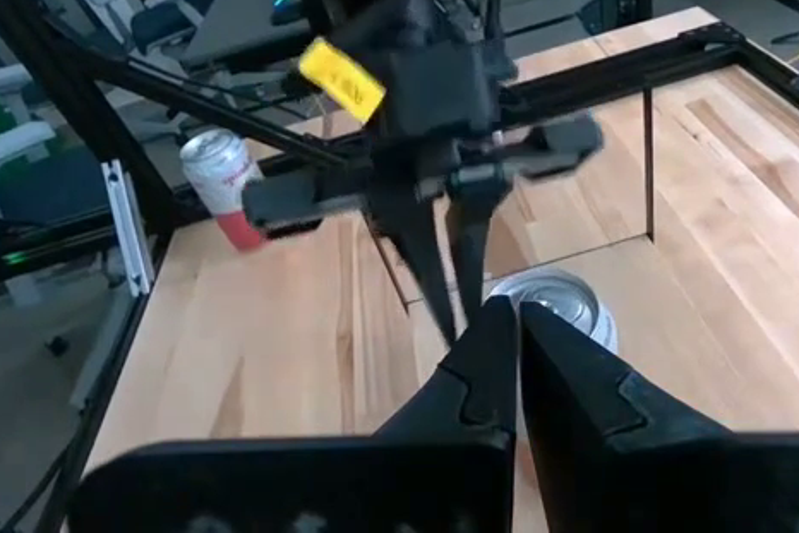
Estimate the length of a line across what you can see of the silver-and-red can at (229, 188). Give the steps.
Actual size ≈ 6.3 cm
Edges: (204, 204), (259, 171)
Size in the image = √((259 - 204)² + (204 - 171)²) = 64 px
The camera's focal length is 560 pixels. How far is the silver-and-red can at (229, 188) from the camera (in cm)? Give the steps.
Depth = focal length × actual size / size in the image = 560 × 6.3 / 64 = 55.1 cm
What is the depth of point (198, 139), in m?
0.565
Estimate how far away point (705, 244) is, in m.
0.479
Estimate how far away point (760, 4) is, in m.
2.640
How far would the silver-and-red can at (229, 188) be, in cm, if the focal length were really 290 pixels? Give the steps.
Depth = focal length × actual size / size in the image = 290 × 6.3 / 64 = 28.5 cm
